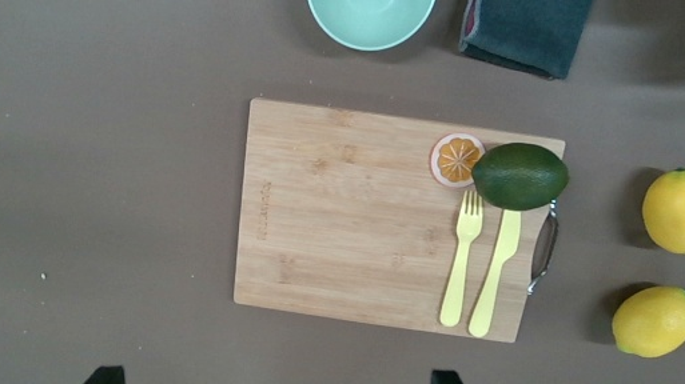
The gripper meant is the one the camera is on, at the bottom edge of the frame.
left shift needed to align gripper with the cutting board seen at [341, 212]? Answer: no
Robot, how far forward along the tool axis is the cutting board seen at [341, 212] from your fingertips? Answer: Roughly 40.2 cm ahead of the tips.
